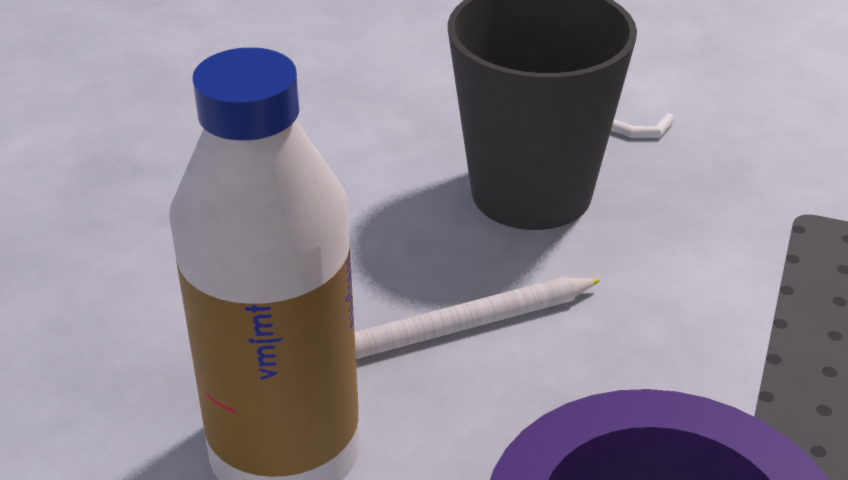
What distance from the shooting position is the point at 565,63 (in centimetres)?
57.7

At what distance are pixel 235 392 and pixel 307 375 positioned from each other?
24mm

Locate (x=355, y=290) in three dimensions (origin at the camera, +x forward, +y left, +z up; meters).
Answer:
(0.536, 0.029, -0.021)

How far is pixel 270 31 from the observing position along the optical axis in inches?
27.68

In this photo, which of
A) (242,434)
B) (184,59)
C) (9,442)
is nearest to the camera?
(242,434)

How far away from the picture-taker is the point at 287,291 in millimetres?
388

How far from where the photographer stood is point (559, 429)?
1.347 ft

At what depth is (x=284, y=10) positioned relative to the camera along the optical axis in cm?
72.1

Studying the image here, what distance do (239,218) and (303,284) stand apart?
3.0 cm

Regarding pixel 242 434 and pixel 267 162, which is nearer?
pixel 267 162

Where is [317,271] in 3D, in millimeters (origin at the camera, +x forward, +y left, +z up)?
(390, 33, -10)

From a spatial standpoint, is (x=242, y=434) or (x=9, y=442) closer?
(x=242, y=434)

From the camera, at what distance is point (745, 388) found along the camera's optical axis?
491 mm

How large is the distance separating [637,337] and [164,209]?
8.69 inches

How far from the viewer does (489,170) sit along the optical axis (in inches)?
21.70

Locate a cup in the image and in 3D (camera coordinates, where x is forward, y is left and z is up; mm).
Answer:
(538,116), at (518, -46, 50)

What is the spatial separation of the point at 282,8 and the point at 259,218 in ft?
1.217

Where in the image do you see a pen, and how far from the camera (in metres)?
[469,315], 0.511 metres

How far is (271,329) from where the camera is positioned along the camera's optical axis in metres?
0.395
